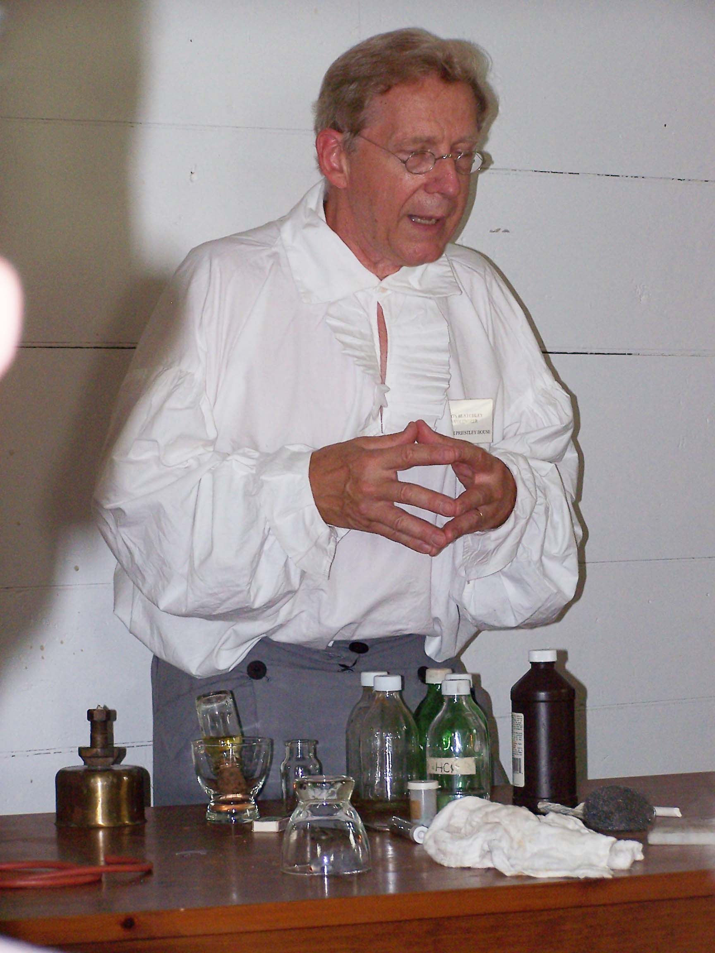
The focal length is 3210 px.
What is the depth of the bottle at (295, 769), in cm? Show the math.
Edge pixels: (290, 739), (290, 813)
Real size ≈ 7.9 cm
Apparent size = 813 − 739 = 74 px
Depth = focal length × real size / apparent size = 3210 × 7.9 / 74 = 342.7 cm
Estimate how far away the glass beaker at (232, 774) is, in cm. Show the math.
Edge pixels: (244, 737), (244, 823)
Real size ≈ 9.1 cm
Apparent size = 823 − 737 = 86 px
Depth = focal length × real size / apparent size = 3210 × 9.1 / 86 = 339.7 cm
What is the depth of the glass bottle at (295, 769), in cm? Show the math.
Edge pixels: (286, 740), (291, 812)
Real size ≈ 7.7 cm
Apparent size = √((291 − 286)² + (812 − 740)²) = 72 px
Depth = focal length × real size / apparent size = 3210 × 7.7 / 72 = 343.3 cm
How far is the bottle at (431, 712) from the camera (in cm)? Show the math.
Edge pixels: (447, 667), (423, 763)
Real size ≈ 10.9 cm
Apparent size = √((447 − 423)² + (763 − 667)²) = 99 px
Depth = focal length × real size / apparent size = 3210 × 10.9 / 99 = 353.4 cm
